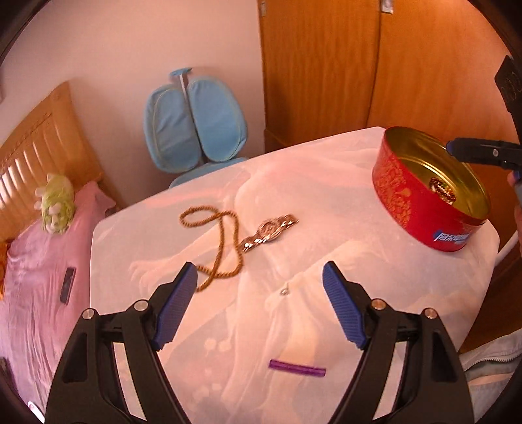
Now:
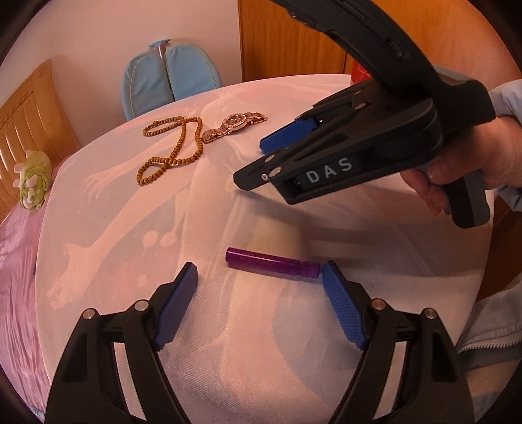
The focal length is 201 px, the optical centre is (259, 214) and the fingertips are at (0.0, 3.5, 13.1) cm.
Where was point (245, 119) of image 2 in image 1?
[279, 227]
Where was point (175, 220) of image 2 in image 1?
[228, 331]
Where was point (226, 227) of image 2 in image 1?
[267, 342]
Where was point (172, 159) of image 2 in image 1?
[217, 269]
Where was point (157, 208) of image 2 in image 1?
[211, 318]
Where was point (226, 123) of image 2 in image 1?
[261, 231]
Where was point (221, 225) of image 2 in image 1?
[263, 339]
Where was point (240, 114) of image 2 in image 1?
[274, 221]
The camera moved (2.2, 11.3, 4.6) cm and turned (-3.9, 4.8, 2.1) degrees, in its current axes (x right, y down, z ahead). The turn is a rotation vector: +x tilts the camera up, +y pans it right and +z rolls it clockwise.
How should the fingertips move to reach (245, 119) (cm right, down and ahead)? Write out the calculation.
Match in image 1: (279, 227)
Lens distortion: too large to triangulate
Estimated depth ≈ 21.9 cm
Right of the camera ≈ -1.6 cm
Down from the camera ≈ -11.2 cm
Offset = (right, down, depth) - fingertips = (-1.6, -11.2, 21.9) - (0.0, 3.5, 13.1) = (-1.6, -14.7, 8.8) cm
Would the fingertips close on that exact spot? no
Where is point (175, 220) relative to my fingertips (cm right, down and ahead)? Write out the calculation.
Match in image 1: (228, 331)
Lens distortion: too large to triangulate
Estimated depth ≈ 15.1 cm
Right of the camera ≈ -6.7 cm
Down from the camera ≈ 0.5 cm
Offset = (right, down, depth) - fingertips = (-6.7, 0.5, 15.1) - (0.0, 3.5, 13.1) = (-6.7, -3.0, 2.0) cm
Would the fingertips close on that exact spot? no
